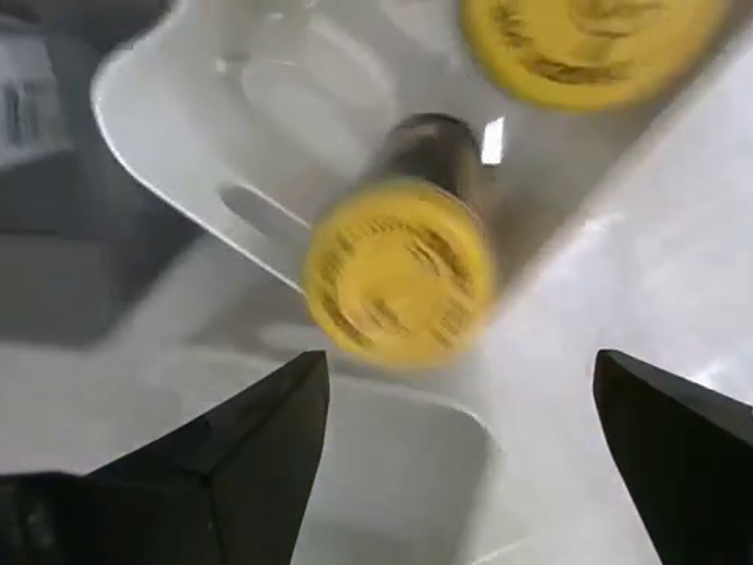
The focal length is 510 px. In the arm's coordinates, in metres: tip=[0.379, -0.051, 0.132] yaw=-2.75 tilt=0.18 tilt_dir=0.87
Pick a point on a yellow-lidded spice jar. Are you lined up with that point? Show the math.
Yellow-lidded spice jar: pixel (400, 272)
Where the gripper would land: (473, 327)
Error right in the image ≈ -0.018 m
Error up in the image ≈ 0.014 m
Image right, in the arm's axes = (cos(yaw), sin(yaw)) = (cos(-2.75), sin(-2.75)) = (-0.924, -0.382)
Image up, in the arm's axes = (-sin(yaw), cos(yaw)) = (0.382, -0.924)
Move = error right × image right + error up × image up = -0.018 × (-0.924, -0.382) + 0.014 × (0.382, -0.924) = (0.022, -0.006) m
Goal = tip + move = (0.379, -0.051) + (0.022, -0.006) = (0.401, -0.057) m
Length of the move = √(0.022² + (-0.006)²) = 0.023 m
Lined up (within 0.02 m)? 0.023 ≥ 0.02, so no
